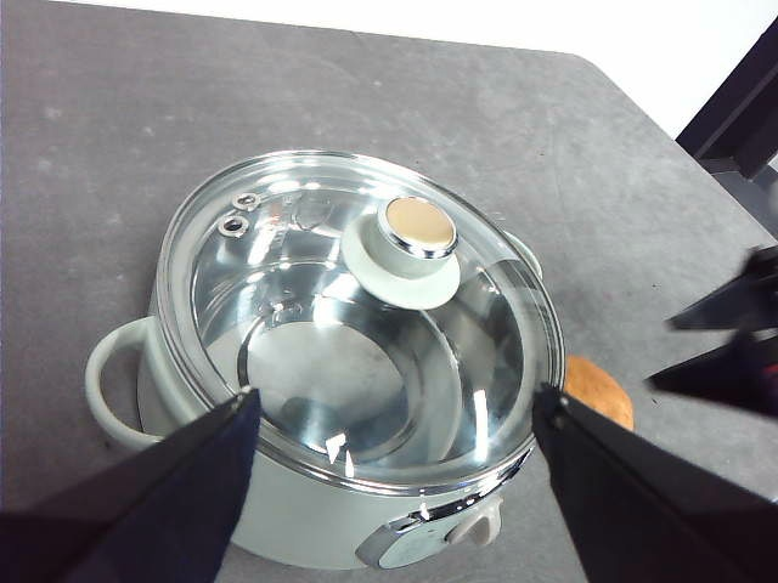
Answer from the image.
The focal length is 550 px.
Prompt: Which direction, left or right, should a viewer glance to move from the lid over to the potato in this picture?
(A) right (B) left
Response: A

Prompt: Suppose the potato gets bumped rightward in the photo. Does that move it toward the centre?
(A) no (B) yes
Response: A

